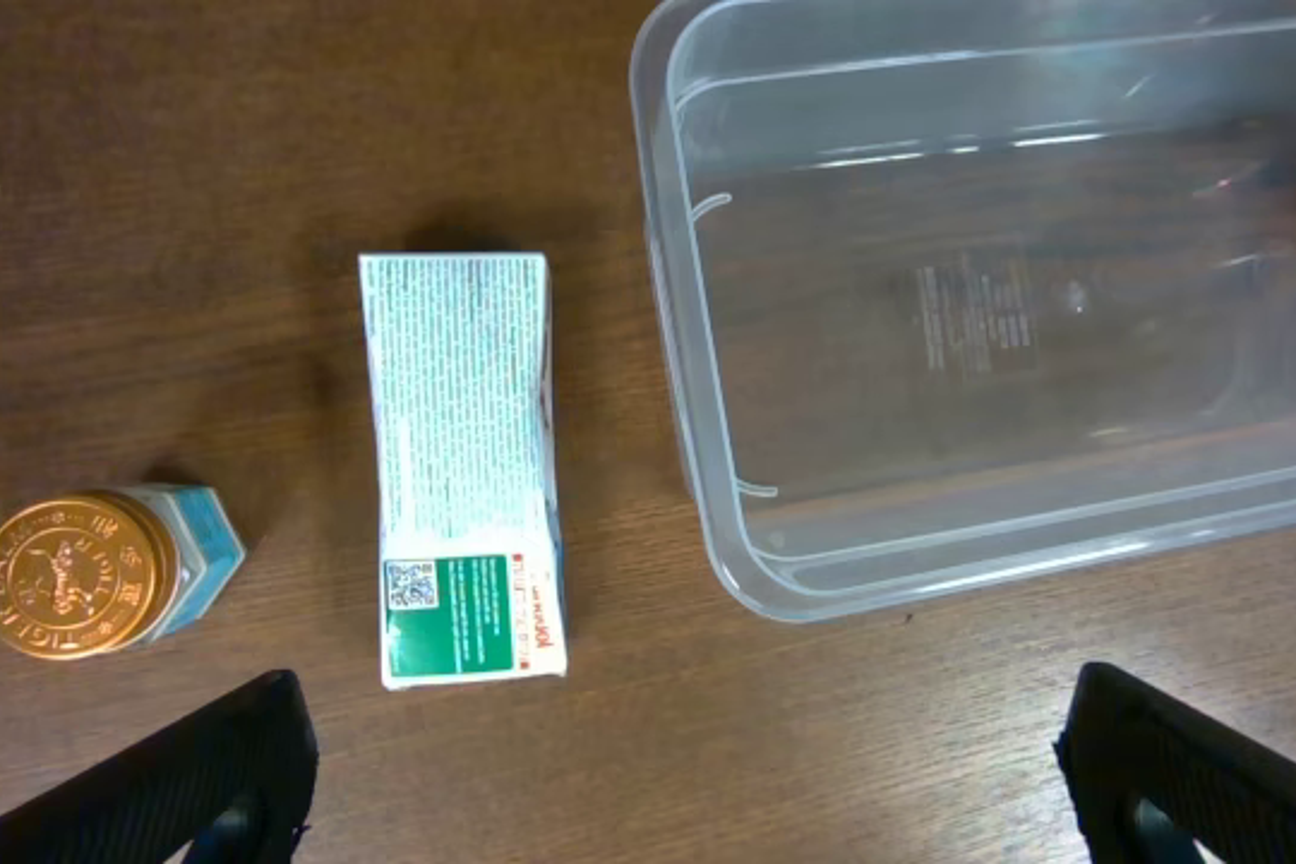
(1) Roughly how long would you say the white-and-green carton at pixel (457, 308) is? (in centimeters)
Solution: ~11.8 cm
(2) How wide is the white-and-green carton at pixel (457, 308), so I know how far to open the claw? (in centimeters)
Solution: ~4.6 cm
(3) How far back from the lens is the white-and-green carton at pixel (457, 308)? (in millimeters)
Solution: ~214 mm
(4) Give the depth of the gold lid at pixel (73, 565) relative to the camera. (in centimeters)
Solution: ~18.0 cm
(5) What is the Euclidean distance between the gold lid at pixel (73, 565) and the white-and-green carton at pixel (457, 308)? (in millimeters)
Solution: ~109 mm
